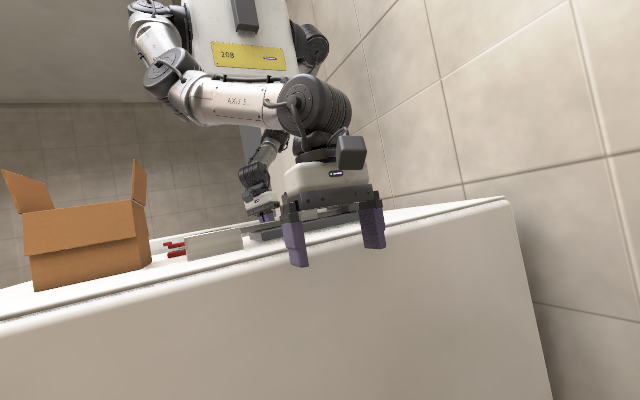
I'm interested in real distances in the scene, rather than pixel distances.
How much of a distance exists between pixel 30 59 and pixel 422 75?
127.80 inches

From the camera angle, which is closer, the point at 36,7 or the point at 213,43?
the point at 213,43

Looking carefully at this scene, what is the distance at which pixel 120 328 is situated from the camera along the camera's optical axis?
0.312 meters

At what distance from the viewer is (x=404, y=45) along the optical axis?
35.38 inches

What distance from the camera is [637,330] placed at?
51.4 centimetres

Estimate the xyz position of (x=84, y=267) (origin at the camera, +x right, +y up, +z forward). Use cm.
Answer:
(-37.0, -10.6, 45.1)

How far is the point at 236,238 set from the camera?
1.615ft

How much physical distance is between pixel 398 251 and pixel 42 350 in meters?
0.452

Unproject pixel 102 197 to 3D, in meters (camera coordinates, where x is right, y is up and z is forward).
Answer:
(-2.437, 0.028, 3.216)

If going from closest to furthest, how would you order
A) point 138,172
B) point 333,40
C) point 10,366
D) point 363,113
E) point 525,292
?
point 10,366 → point 138,172 → point 525,292 → point 363,113 → point 333,40

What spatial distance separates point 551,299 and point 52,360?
2.799ft

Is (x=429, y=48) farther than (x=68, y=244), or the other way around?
(x=429, y=48)

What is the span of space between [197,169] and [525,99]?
11.959 feet

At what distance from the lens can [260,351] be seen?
368 millimetres

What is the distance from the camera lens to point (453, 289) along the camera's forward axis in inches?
20.31

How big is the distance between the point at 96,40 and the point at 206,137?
1531 mm

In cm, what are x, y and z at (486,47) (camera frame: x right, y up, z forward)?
(39.2, 35.9, 67.5)

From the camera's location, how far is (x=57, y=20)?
2.068 metres

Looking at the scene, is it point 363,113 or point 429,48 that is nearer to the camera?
point 429,48

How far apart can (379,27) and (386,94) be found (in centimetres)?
22.6

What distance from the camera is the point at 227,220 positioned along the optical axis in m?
3.738

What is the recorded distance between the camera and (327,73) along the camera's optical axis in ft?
4.407

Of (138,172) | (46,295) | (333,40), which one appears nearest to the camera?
(46,295)
